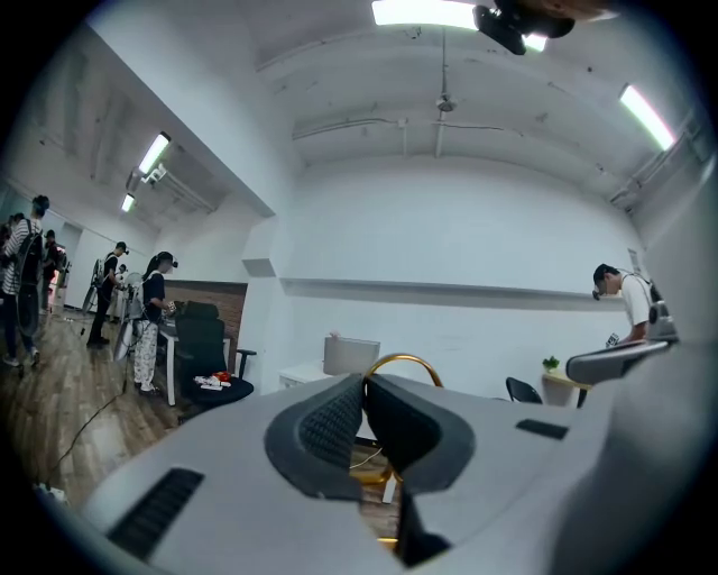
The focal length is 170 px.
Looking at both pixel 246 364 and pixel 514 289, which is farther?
pixel 246 364

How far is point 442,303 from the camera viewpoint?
1.372m

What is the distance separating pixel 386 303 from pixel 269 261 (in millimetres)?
1172

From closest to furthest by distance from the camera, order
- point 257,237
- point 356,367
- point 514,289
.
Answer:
point 356,367
point 514,289
point 257,237

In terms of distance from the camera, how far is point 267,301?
61.01 inches

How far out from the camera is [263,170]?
4.399ft

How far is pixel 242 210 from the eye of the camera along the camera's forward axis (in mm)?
2211

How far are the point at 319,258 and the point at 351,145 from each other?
1.501m

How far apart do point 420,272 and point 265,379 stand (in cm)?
172.5

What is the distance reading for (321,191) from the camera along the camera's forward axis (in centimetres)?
182.1

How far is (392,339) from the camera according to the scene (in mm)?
1395

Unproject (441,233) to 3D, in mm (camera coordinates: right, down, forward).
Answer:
(713, -479, 1376)

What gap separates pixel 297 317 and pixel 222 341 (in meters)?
0.819

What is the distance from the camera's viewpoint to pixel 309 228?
5.584 feet

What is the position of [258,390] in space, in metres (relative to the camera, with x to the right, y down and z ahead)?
(-0.980, 0.991, 1.330)

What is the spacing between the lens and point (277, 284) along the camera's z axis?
161.8 centimetres

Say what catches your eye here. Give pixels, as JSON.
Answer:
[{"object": "gold hook", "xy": [401, 357]}]

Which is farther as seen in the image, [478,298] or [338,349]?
[478,298]
